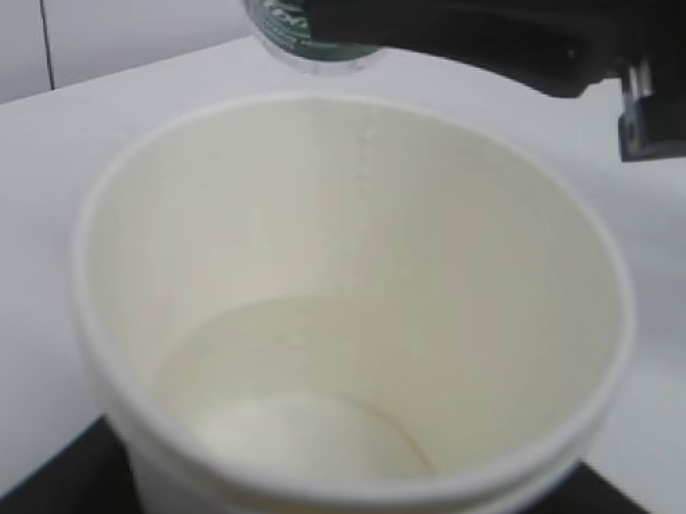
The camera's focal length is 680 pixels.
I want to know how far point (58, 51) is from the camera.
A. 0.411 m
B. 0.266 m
A
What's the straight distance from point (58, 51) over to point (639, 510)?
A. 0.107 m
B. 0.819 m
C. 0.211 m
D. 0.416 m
D
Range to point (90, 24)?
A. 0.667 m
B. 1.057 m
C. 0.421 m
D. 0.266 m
C
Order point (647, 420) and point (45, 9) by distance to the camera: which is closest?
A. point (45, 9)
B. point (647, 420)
B
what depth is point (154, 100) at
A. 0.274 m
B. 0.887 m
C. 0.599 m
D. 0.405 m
D
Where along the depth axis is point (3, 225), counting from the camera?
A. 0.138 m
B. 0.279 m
B
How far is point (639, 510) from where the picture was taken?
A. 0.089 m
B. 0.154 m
A
